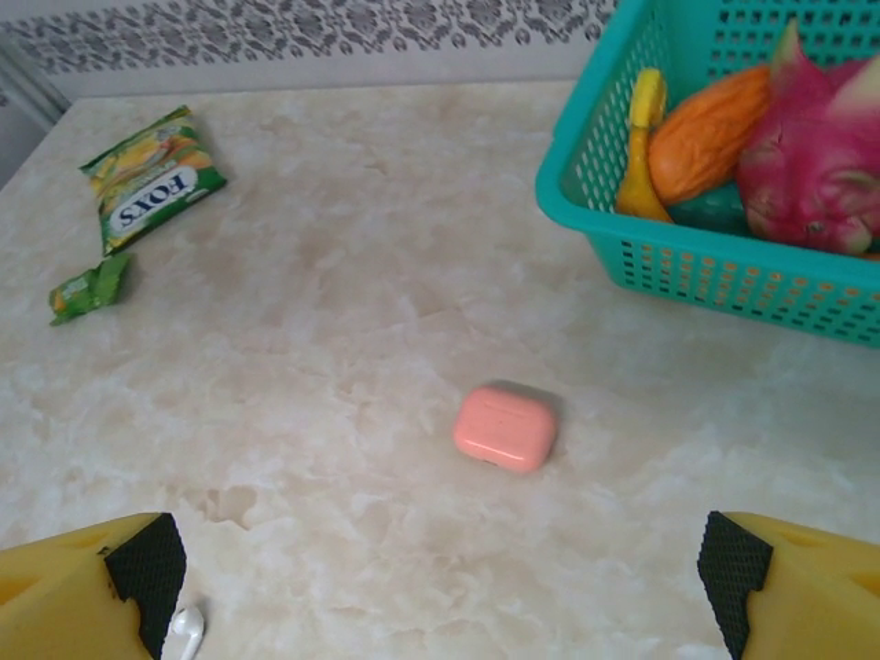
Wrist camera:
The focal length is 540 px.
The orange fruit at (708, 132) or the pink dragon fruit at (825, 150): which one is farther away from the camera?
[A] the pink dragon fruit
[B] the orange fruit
B

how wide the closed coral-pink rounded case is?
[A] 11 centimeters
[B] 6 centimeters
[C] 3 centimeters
B

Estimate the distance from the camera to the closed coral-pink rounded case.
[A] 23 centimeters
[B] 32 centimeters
B

